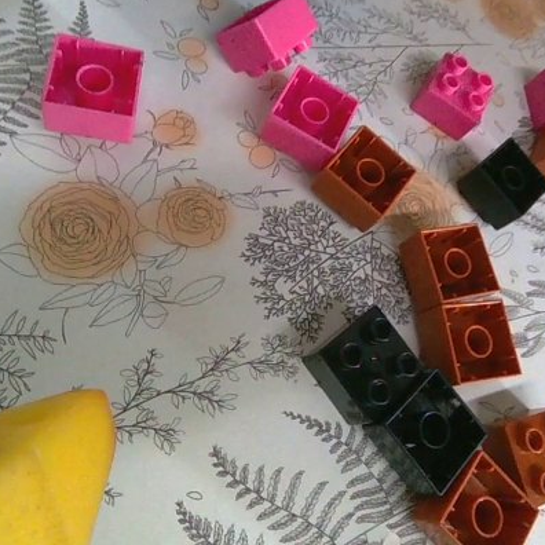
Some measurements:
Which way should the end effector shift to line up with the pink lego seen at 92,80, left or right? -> left
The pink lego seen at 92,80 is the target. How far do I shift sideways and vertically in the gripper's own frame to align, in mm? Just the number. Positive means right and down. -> [-89, -30]
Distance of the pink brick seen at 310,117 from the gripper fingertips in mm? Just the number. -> 162
